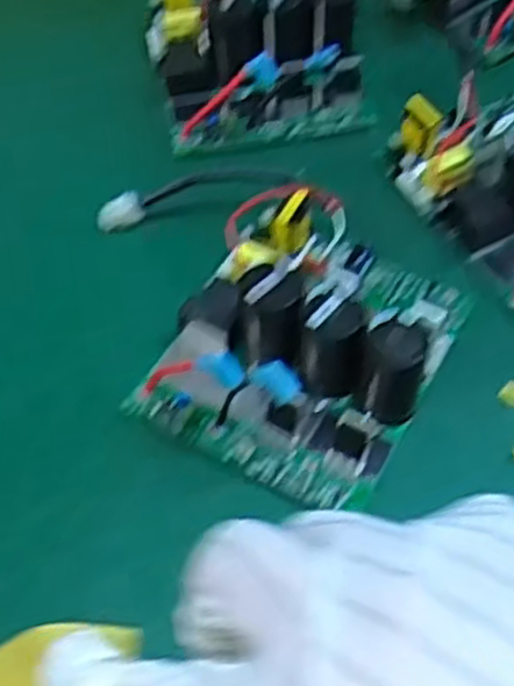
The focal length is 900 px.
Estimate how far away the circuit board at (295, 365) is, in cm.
41.9
